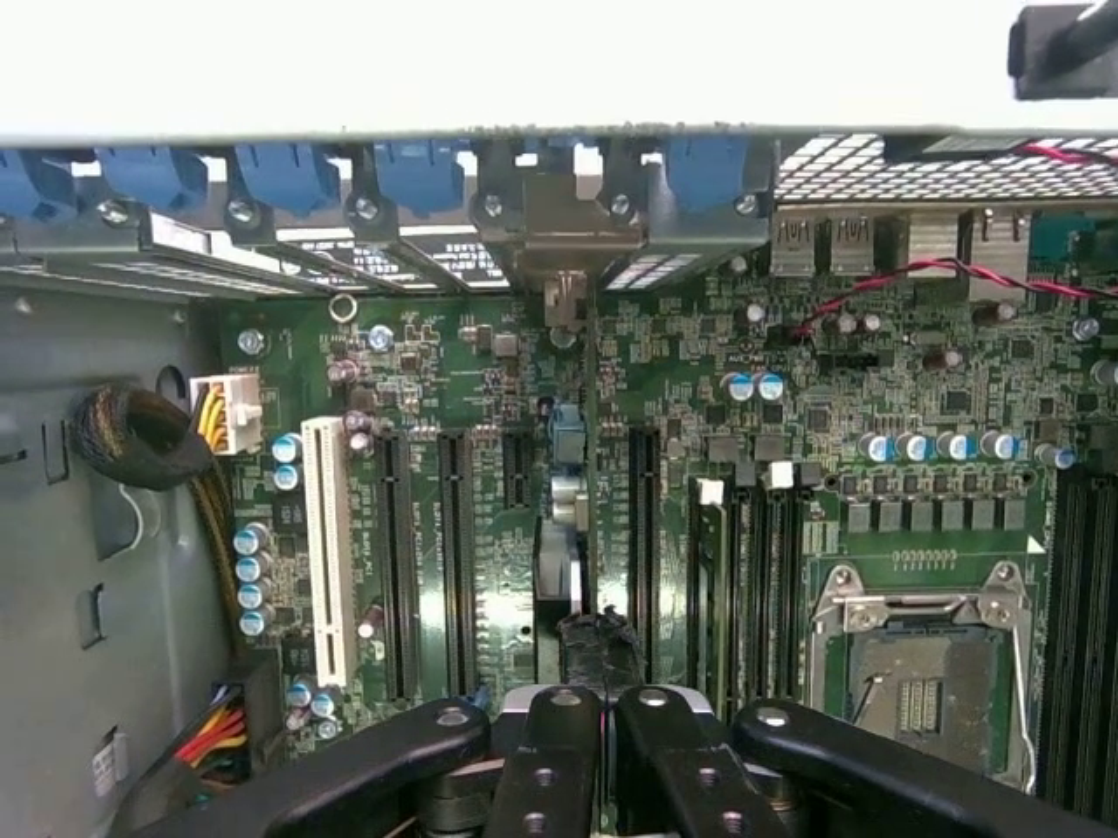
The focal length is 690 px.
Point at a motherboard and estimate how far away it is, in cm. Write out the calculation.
Position in the image: (774, 472)
Endpoints: (230, 466), (1055, 508)
Span in the image = sqrt((1055 - 230)^2 + (508 - 466)^2) = 826 px
Actual span ≈ 27.4 cm
Distance = focal length * actual span / span in the image = 690 * 27.4 / 826 = 22.9 cm
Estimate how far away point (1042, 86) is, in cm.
7.0
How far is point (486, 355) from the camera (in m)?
0.221
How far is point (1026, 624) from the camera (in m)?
0.232
